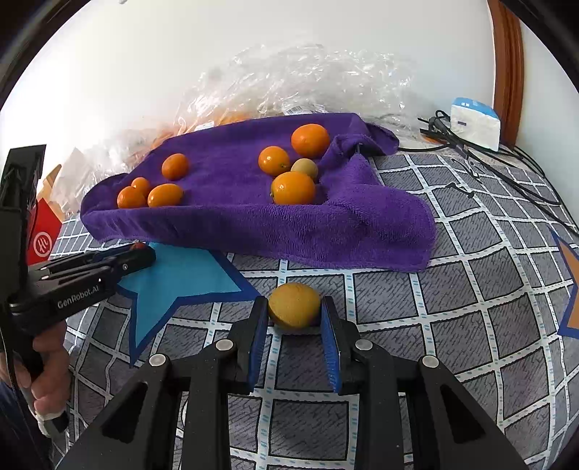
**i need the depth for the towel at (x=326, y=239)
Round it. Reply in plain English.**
In camera coordinates, the towel at (x=326, y=239) has a depth of 13 cm.

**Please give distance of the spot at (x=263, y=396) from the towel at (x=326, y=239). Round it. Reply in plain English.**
Going straight from the spot at (x=263, y=396) to the towel at (x=326, y=239) covers 10 cm.

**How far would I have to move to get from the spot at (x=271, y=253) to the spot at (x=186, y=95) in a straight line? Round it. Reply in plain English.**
The distance of the spot at (x=271, y=253) from the spot at (x=186, y=95) is about 40 cm.

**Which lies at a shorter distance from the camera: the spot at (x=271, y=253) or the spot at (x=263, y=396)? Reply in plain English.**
In the comparison between the spot at (x=271, y=253) and the spot at (x=263, y=396), the closer to the camera is the spot at (x=263, y=396).

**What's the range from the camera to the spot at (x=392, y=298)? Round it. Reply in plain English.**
The range from the camera to the spot at (x=392, y=298) is 12 cm.

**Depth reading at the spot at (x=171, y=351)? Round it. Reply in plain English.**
The spot at (x=171, y=351) has a depth from the camera of 12 cm.

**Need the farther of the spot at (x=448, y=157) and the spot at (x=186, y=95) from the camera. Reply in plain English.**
Seen from the camera, of the spot at (x=448, y=157) and the spot at (x=186, y=95) the further one is the spot at (x=186, y=95).

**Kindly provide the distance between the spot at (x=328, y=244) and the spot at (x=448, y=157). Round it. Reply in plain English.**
The spot at (x=448, y=157) lies at a distance from the spot at (x=328, y=244) of about 21 cm.

